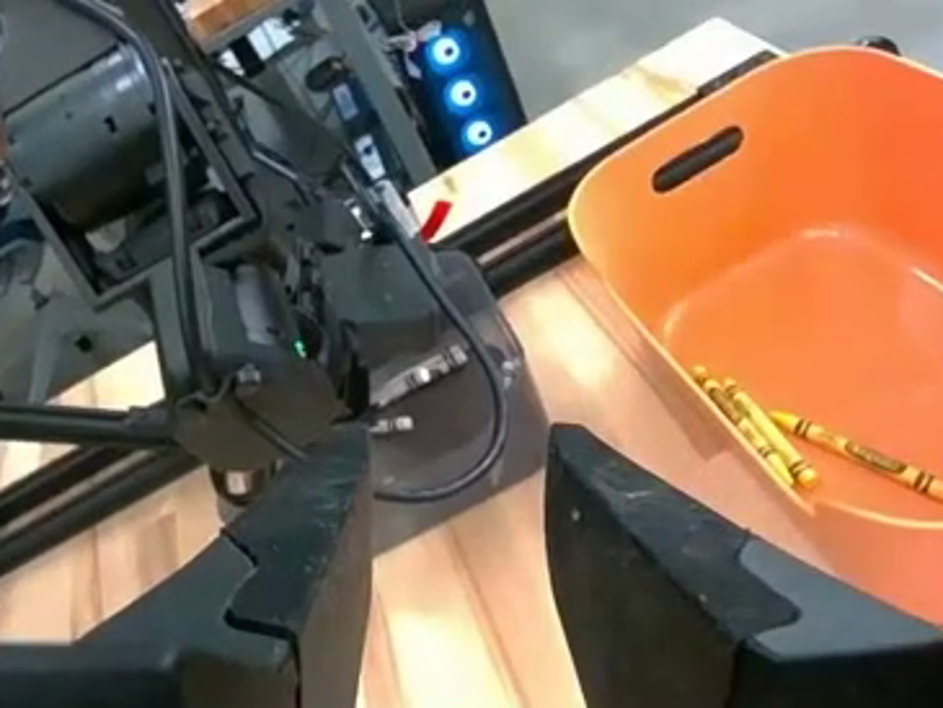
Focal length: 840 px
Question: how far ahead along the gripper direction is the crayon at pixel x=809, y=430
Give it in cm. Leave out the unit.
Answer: 29

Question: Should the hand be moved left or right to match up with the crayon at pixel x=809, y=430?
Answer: right

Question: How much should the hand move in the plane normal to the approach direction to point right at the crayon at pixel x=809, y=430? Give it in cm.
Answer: right: 20; down: 14

